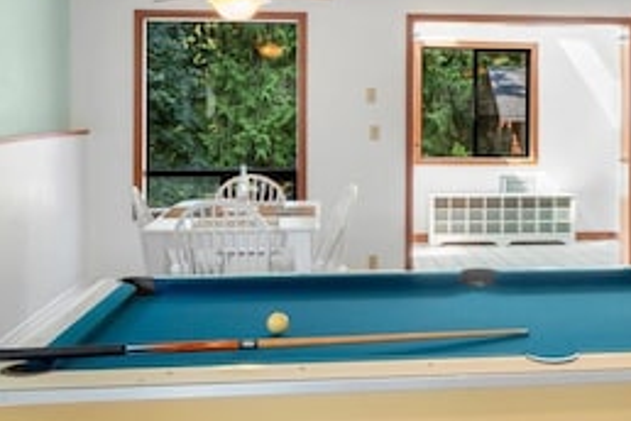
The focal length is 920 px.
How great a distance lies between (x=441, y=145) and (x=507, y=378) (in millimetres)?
8083

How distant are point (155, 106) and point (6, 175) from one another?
7.03 feet

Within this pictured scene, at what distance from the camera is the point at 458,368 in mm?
1949

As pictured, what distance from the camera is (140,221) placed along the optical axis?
198 inches

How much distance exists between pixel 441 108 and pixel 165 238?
5.61 m

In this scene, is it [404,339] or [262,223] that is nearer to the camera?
[404,339]

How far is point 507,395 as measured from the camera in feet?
6.38

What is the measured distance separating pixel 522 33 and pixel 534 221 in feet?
6.75

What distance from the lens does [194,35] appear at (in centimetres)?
729

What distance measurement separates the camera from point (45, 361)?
2.12 m

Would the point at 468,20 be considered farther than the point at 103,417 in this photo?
Yes

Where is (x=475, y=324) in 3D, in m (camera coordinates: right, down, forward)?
(0.43, 0.30, 2.43)

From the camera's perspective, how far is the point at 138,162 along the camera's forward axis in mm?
7058

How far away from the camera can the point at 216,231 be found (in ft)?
15.1

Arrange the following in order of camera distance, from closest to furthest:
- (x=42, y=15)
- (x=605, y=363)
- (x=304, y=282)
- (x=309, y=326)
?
(x=605, y=363), (x=309, y=326), (x=304, y=282), (x=42, y=15)

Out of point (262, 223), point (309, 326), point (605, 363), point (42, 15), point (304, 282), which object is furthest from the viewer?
point (42, 15)

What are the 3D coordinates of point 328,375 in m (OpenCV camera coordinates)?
(0.03, 0.34, 1.95)

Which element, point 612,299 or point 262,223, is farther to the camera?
point 262,223

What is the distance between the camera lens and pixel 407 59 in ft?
22.8

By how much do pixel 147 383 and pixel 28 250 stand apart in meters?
3.97

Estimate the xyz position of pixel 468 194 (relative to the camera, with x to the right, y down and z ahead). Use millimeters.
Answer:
(1564, -160, 9266)

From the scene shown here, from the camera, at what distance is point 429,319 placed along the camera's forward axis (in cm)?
251

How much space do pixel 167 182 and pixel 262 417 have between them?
18.1 feet
